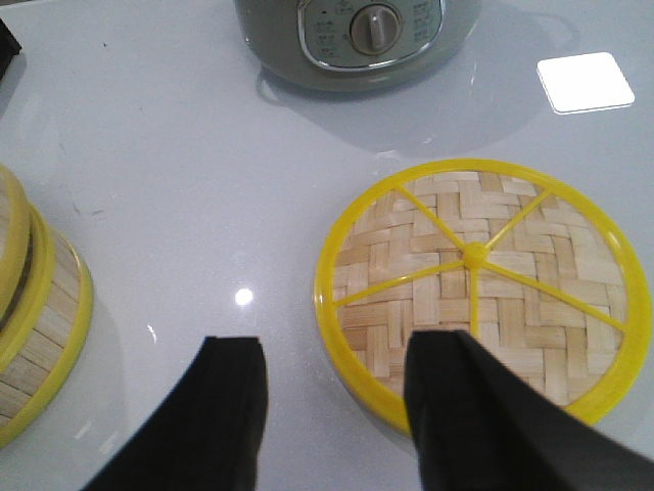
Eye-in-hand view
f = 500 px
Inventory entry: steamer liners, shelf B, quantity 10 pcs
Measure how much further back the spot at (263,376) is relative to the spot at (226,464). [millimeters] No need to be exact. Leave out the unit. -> 31
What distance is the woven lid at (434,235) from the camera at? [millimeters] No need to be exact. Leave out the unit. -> 348
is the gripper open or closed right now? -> The gripper is open, with a clear gap between its two fingers.
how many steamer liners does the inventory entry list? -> The entry lists 10 pcs of steamer liners.
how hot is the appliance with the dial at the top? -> Can't tell its temperature from a photo
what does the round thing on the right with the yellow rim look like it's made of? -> Woven bamboo or similar strips, with what looks like a plastic rim
